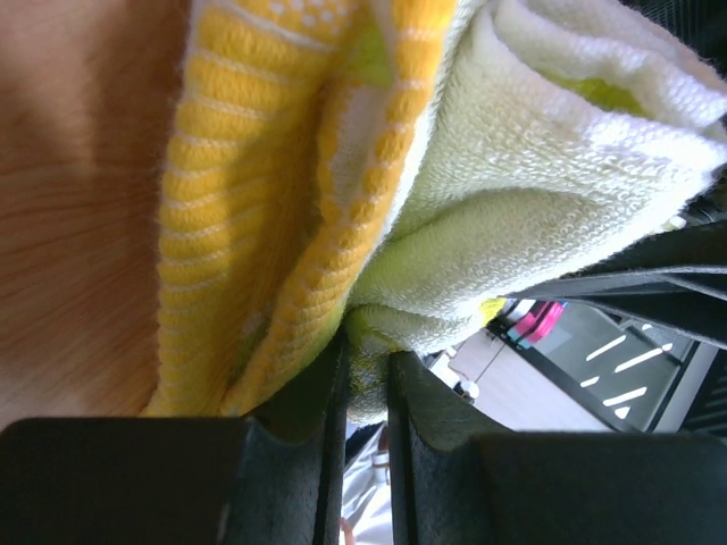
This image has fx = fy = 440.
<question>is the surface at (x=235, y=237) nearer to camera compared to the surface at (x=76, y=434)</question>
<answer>Nope.</answer>
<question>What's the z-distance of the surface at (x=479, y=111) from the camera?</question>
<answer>7.1 centimetres.</answer>
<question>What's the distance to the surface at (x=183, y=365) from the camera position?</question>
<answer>8.2 centimetres.</answer>
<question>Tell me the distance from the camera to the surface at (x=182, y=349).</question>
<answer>7.9 centimetres.</answer>
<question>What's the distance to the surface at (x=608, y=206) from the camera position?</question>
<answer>7.5 centimetres.</answer>
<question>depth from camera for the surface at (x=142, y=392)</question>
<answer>9.4 centimetres.</answer>
